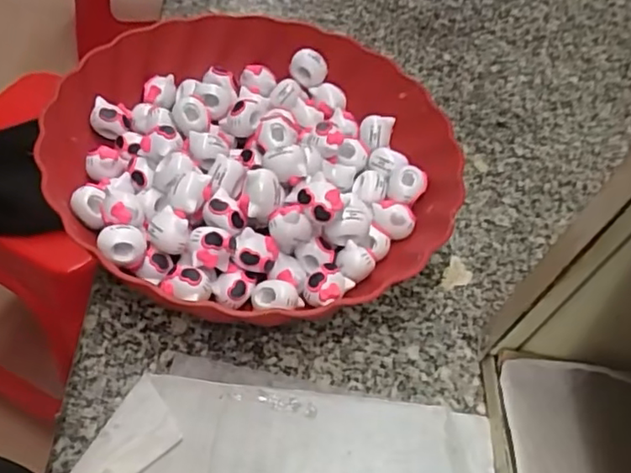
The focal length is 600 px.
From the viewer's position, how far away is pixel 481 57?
21.71 inches

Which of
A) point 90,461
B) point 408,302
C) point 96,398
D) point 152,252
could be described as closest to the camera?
point 90,461

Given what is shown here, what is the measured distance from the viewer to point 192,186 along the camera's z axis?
0.33 m

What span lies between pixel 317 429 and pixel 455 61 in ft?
1.18

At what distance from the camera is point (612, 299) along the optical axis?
0.955ft

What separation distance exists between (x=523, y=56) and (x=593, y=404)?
338 mm

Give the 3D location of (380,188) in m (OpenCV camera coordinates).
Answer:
(0.038, -0.028, 0.394)

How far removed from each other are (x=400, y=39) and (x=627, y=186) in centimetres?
34.3

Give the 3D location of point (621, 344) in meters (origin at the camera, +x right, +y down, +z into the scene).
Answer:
(0.143, 0.053, 0.311)

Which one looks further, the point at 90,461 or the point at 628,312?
the point at 628,312

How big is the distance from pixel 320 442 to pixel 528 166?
0.27 metres

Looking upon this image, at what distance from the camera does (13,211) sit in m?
0.64

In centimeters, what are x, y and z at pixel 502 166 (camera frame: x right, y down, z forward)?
(12.8, -4.6, 46.4)

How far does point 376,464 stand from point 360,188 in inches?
6.91

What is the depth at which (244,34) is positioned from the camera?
1.476 ft

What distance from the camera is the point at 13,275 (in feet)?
2.19

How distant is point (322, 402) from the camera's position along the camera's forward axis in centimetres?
30.4

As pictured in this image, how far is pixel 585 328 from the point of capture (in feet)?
1.01

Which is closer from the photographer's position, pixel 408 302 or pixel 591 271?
pixel 591 271

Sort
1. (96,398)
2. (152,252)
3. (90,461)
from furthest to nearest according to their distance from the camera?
(152,252)
(96,398)
(90,461)

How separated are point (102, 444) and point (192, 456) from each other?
0.04 meters

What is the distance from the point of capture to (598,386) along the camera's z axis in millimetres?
321
